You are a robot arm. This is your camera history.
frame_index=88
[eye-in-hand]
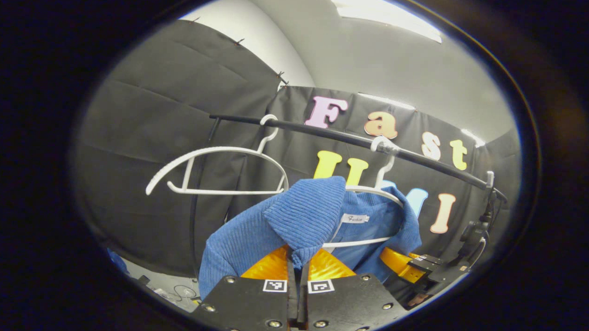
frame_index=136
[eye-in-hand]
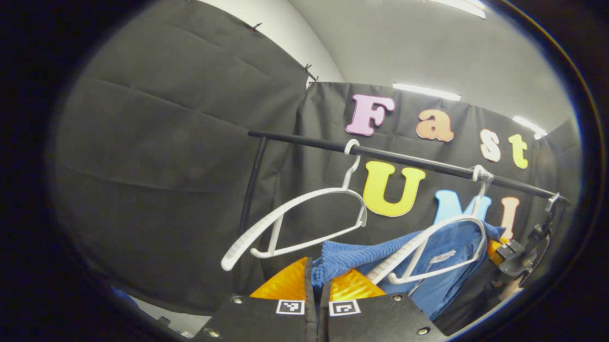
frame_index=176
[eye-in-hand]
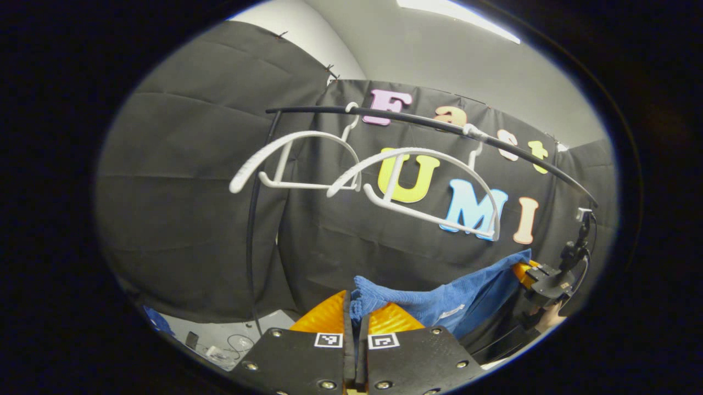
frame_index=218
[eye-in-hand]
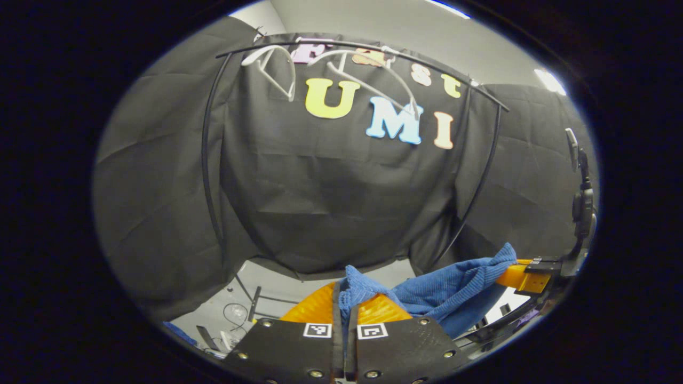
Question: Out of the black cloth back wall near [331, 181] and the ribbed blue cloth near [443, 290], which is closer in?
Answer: the ribbed blue cloth

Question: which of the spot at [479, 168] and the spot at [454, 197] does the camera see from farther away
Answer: the spot at [454, 197]

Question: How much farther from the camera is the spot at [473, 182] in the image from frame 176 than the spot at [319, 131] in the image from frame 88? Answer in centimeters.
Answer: 53.1 cm

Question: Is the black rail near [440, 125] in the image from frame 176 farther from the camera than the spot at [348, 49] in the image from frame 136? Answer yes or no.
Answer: no

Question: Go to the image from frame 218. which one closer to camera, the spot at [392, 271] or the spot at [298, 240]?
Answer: the spot at [298, 240]

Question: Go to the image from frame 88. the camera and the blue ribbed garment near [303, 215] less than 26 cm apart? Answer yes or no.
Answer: yes

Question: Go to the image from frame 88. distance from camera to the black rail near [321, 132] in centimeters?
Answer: 25.4 cm

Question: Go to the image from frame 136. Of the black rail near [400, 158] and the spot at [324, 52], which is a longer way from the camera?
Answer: the spot at [324, 52]

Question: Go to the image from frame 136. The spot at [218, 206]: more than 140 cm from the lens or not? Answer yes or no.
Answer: no

